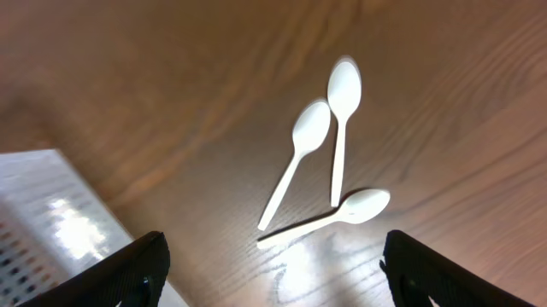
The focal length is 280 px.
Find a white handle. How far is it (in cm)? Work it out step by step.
Pixel: (276, 199)
Opposite edges: (260, 229), (298, 154)
Size in the image = sqrt((298 - 260)^2 + (229 - 154)^2) = 84 px
Physical size ≈ 10.4 cm
Distance from the camera = focal length * physical size / size in the image = 280 * 10.4 / 84 = 34.7 cm
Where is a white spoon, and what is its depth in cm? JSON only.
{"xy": [344, 81], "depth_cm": 30.5}
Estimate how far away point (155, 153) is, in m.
0.32
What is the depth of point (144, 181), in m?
0.33
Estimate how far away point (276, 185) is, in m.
0.33
